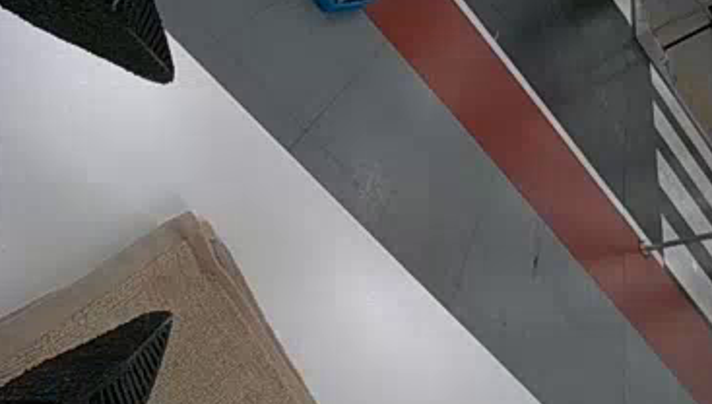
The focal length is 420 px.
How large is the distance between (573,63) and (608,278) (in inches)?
74.77

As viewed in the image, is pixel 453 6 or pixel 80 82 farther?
pixel 453 6

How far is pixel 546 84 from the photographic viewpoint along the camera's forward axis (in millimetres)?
2925

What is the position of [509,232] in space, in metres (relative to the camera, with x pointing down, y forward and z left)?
(0.140, 1.991, -0.716)

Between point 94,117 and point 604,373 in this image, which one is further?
point 604,373

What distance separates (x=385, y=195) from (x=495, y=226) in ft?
2.182

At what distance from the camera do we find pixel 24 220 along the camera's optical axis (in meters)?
0.220

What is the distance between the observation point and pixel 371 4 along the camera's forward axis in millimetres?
1931

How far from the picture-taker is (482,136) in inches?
84.15

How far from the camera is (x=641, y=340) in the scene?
2.465 metres

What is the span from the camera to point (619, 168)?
327.4 cm

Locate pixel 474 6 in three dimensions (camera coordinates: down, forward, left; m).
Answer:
(-1.230, 2.640, -0.744)

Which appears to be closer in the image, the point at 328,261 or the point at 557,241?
the point at 328,261

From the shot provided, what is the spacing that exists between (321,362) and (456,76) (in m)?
2.109

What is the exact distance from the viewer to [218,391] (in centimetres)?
25.3

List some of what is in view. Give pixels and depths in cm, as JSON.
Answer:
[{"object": "towel", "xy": [224, 352], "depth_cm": 26.3}]

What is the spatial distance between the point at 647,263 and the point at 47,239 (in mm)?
3502

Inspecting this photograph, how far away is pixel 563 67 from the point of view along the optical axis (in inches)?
128.99
